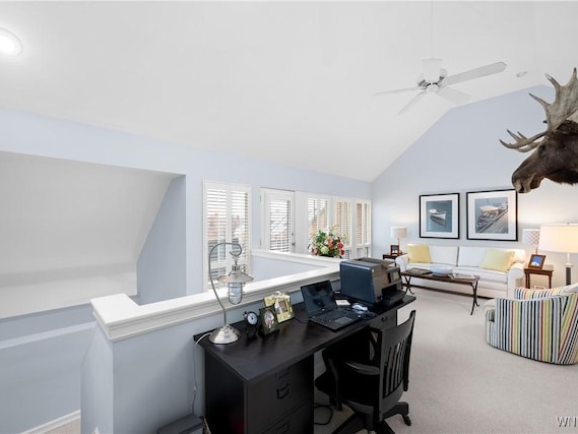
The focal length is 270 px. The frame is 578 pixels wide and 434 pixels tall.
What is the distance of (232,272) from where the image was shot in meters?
1.59

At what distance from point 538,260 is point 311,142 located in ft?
13.8

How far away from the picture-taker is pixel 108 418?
1341 mm

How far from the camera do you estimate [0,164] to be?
8.96 ft

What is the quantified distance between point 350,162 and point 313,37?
127 inches

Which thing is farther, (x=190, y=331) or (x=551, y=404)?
(x=551, y=404)

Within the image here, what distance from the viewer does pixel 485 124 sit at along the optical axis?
17.7 ft

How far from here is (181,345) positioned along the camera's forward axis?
4.87ft

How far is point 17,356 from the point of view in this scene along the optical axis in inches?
118

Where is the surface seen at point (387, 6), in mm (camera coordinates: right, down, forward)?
(1002, -2139, 2771)

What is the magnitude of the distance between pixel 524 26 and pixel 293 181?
12.0ft

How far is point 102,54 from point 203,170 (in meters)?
1.73

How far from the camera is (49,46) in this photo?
2.16 metres

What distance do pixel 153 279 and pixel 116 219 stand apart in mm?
1090

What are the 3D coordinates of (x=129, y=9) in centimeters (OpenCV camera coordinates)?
(-124, -161, 213)

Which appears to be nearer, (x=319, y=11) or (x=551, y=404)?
(x=551, y=404)

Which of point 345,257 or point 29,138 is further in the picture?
point 345,257

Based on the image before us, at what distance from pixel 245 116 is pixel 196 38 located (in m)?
1.17

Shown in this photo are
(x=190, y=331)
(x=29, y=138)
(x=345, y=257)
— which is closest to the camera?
(x=190, y=331)

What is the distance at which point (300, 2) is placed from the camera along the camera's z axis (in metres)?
2.51

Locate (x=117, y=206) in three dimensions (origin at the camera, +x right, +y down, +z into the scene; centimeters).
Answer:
(-238, -14, 380)

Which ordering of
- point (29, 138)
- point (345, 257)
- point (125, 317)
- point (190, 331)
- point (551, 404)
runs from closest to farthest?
point (125, 317) → point (190, 331) → point (551, 404) → point (29, 138) → point (345, 257)

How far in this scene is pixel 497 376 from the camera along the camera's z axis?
7.95ft
